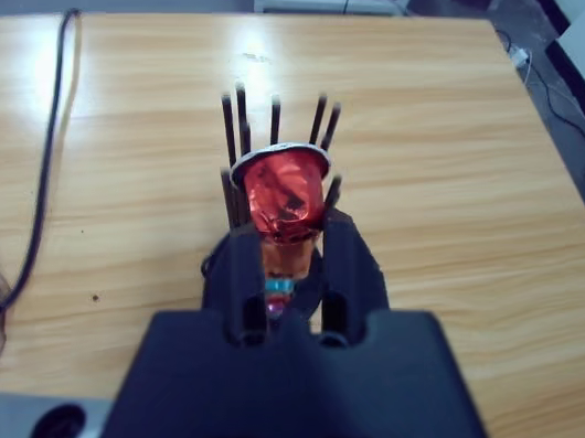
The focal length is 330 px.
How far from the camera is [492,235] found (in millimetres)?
358

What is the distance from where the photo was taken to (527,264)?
35.0cm

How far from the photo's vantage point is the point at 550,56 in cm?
171.4

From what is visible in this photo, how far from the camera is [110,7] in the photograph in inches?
56.63

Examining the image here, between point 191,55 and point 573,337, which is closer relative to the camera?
point 573,337

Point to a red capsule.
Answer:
[285,201]

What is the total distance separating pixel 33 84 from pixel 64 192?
0.142 meters

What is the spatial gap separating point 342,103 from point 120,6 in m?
1.528

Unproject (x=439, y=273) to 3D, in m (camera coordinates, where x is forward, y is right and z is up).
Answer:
(0.332, 0.150, -0.055)

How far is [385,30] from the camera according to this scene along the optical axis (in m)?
0.474

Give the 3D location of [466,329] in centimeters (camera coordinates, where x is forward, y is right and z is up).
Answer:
(31.3, 16.8, -10.7)

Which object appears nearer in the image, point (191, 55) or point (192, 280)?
point (192, 280)

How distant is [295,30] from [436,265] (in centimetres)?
35.0

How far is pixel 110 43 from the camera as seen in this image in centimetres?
39.2

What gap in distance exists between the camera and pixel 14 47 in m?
0.372

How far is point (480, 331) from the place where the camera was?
314 mm

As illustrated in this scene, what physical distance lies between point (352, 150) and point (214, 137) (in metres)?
0.155

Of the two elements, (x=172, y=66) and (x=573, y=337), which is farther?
(x=172, y=66)
